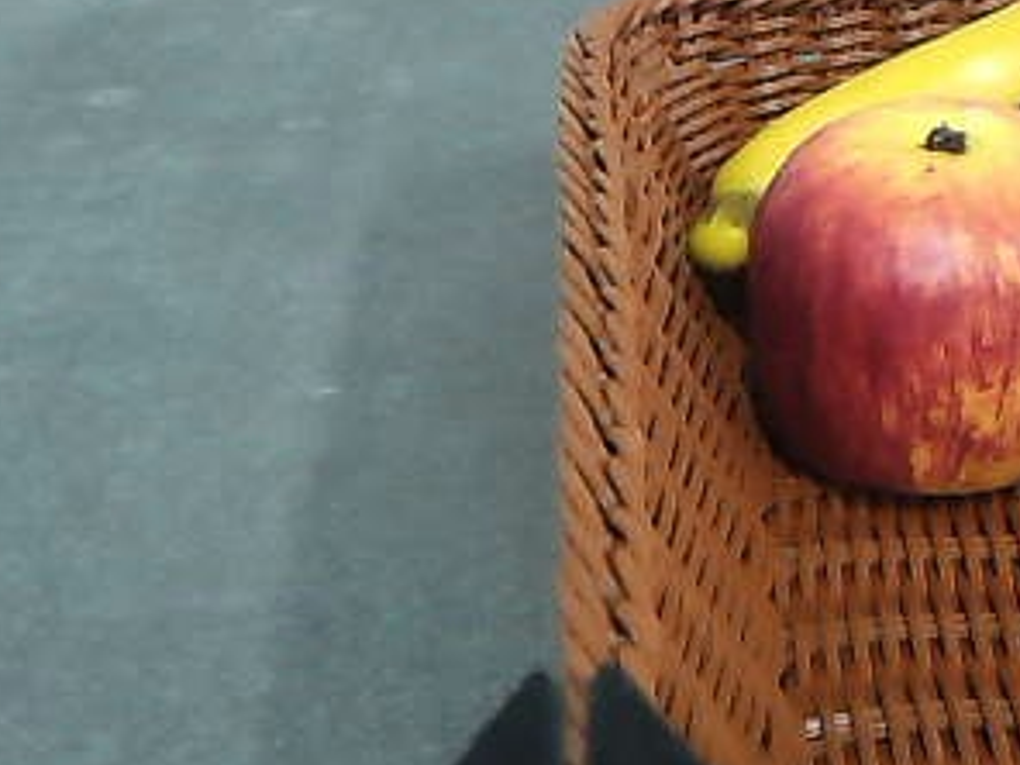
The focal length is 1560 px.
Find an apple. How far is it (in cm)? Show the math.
Location: (939, 260)
Opposite edges: (917, 495), (950, 100)
Apparent span = √((950 − 917)² + (495 − 100)²) = 396 px
Actual span ≈ 7.5 cm
Distance from the camera = focal length × actual span ÷ apparent span = 1560 × 7.5 ÷ 396 = 29.5 cm
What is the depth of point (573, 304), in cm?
28.2
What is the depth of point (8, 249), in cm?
43.6
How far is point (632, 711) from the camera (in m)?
0.112
